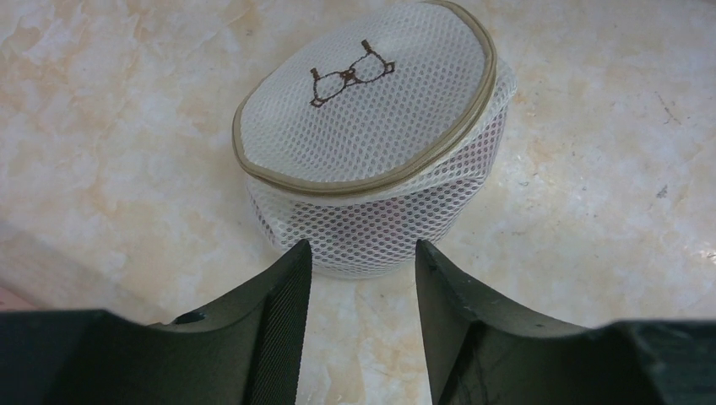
Input: Where is the brown bra drawing left-right relative to the gripper fingers, and how far?
Output: 0.3 cm to the right
Input: how far till the fingertips are even with the brown bra drawing
Output: about 12.3 cm
